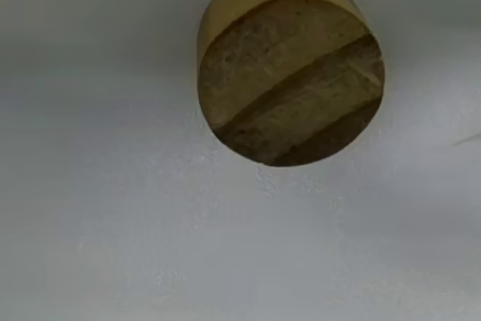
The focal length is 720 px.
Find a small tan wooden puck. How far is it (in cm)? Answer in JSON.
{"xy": [290, 70], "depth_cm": 11.8}
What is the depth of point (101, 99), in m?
0.145
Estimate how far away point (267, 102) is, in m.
0.121
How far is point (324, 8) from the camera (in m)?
0.114
